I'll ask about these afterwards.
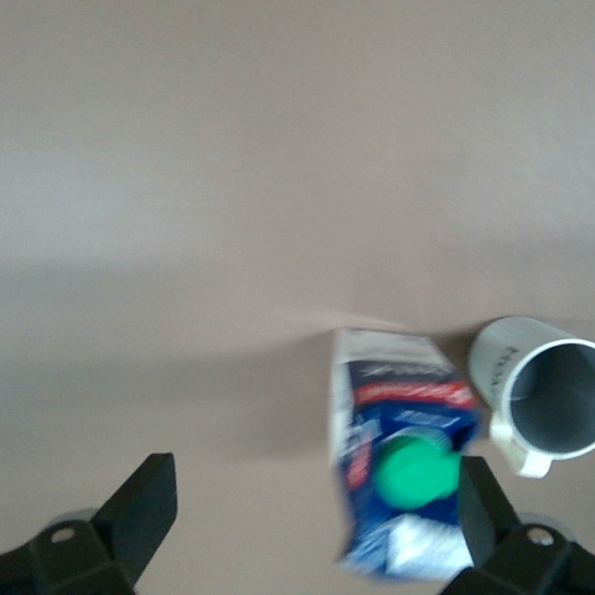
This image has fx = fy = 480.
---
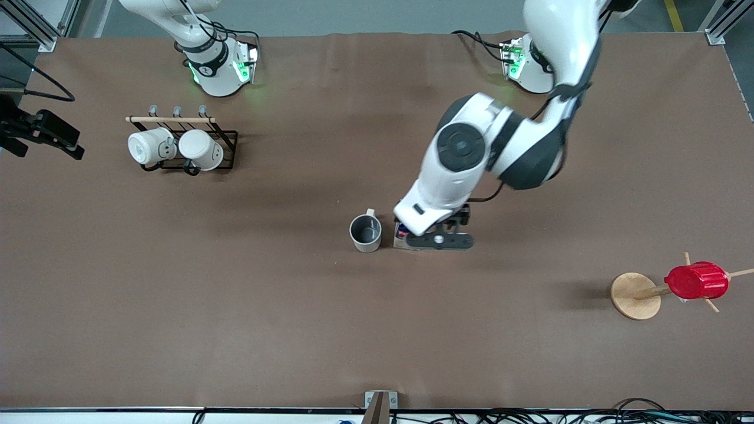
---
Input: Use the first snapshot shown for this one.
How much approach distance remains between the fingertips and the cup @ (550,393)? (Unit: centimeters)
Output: 21.8 cm
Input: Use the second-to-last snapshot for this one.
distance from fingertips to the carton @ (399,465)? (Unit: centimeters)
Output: 5.4 cm
